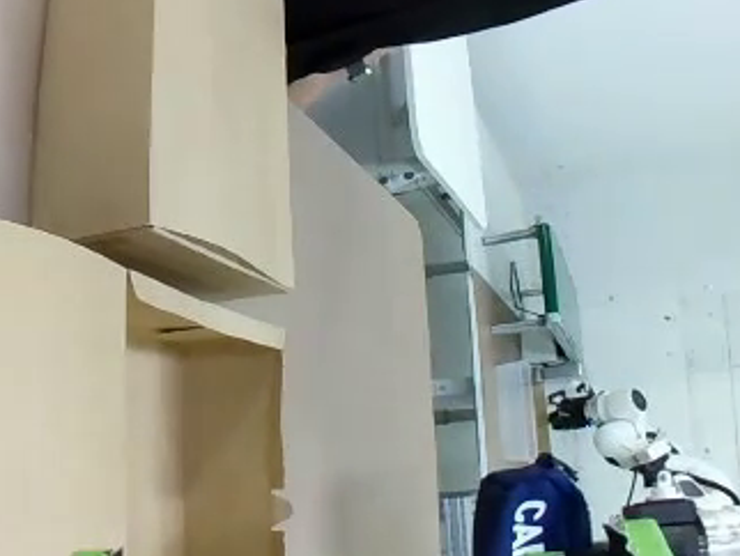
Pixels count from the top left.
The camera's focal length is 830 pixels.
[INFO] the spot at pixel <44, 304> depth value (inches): 13.3
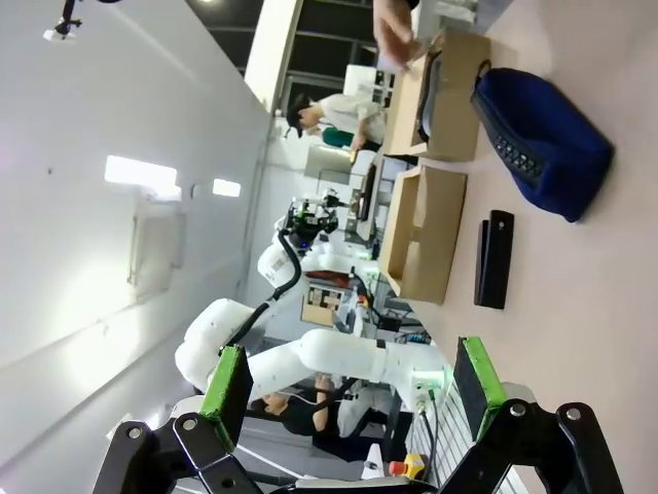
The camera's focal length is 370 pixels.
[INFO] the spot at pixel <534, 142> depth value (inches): 10.4
